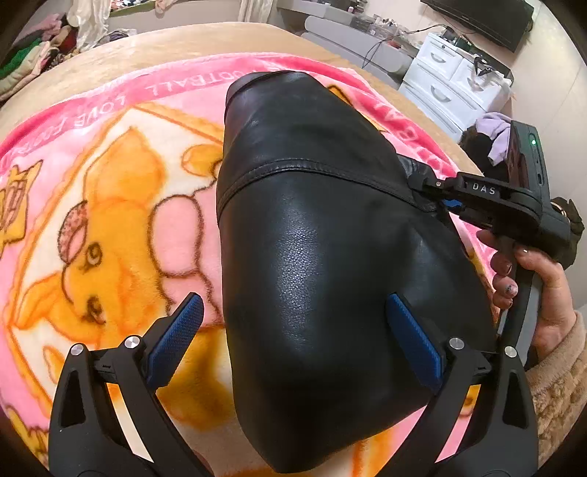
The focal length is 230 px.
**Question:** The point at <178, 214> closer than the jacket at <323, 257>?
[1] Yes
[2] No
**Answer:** [2] No

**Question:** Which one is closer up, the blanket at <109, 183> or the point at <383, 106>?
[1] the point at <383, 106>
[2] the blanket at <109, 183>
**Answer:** [2] the blanket at <109, 183>

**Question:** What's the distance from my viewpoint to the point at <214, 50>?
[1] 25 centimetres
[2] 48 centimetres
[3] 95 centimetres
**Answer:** [2] 48 centimetres

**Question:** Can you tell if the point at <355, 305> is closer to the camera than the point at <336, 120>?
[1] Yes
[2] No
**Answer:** [1] Yes

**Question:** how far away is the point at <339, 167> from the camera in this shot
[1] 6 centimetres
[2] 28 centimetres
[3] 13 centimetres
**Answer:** [3] 13 centimetres

